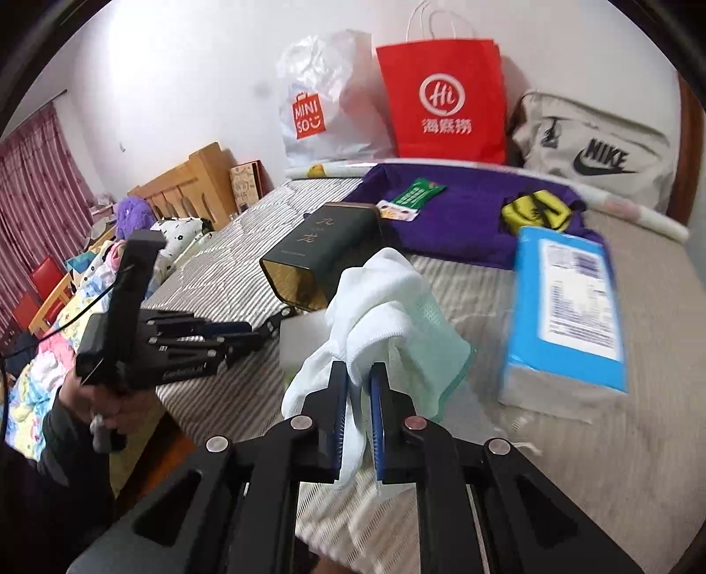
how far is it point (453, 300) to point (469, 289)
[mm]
23
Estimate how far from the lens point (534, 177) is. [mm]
336
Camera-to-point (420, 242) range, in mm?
292
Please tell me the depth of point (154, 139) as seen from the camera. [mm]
984
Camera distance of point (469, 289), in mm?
258
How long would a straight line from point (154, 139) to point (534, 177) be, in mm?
1703
